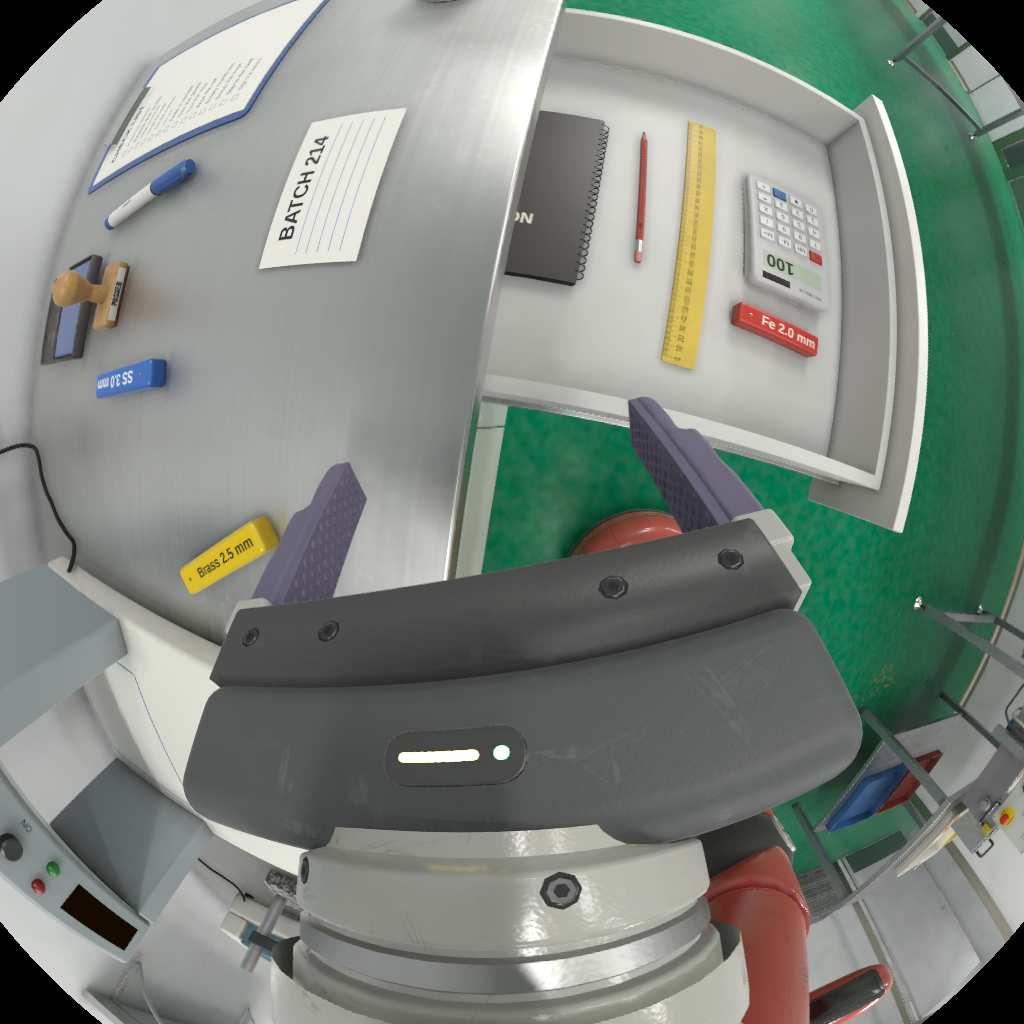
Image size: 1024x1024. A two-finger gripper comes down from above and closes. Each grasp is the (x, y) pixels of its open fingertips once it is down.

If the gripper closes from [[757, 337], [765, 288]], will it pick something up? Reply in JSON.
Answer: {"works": false, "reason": "blocked"}

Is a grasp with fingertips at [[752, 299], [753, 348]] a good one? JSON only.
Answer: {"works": true}

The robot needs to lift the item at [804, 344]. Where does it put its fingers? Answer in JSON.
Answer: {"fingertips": [[769, 351], [774, 313]]}

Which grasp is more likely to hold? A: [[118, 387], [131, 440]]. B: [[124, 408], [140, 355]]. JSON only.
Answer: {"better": "B", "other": "finger_hits_object"}

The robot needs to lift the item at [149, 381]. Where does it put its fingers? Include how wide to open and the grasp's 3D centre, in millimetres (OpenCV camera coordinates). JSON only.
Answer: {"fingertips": [[133, 407], [135, 354]], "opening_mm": 44, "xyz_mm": [-308, -107, 204]}

